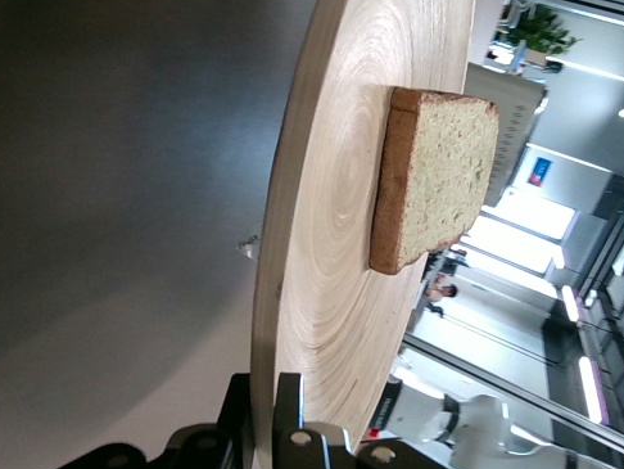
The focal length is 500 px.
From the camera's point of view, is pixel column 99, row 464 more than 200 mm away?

No.

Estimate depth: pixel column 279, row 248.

It's about 123 mm away.

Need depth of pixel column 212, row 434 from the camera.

Roughly 121 mm.

